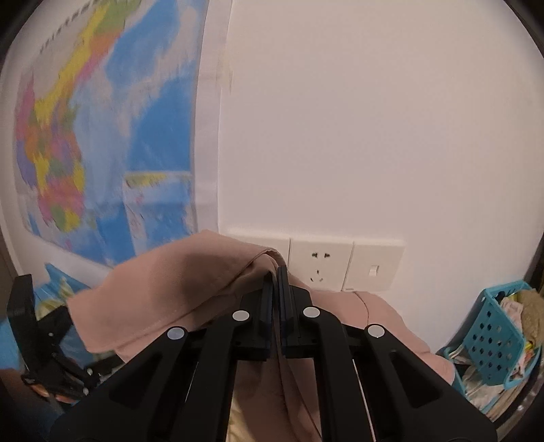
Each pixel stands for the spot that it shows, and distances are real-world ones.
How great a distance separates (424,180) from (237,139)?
9.83 inches

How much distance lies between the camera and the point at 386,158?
0.225m

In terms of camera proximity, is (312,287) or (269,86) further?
(312,287)

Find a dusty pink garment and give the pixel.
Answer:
[177,282]

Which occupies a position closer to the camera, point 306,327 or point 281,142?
point 306,327

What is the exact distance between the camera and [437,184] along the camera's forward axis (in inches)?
8.87

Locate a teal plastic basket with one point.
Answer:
(493,337)

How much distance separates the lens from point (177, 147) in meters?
0.241

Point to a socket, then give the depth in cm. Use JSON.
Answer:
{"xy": [320, 265], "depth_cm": 27.5}

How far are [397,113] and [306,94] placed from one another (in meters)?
0.118

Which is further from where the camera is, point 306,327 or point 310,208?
point 310,208

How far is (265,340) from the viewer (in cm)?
7.0

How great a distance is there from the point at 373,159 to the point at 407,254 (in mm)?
148

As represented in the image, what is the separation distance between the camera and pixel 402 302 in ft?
0.932

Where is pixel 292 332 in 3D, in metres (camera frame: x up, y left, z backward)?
(-0.043, -0.008, -0.074)

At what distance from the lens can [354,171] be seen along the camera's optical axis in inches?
9.22

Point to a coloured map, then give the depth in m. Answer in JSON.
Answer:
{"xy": [102, 136], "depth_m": 0.243}

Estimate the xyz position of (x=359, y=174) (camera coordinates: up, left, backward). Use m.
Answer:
(0.057, -0.106, -0.235)

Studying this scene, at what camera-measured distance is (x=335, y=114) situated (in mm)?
215

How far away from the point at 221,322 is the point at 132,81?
1.136 feet

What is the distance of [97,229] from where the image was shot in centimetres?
30.7
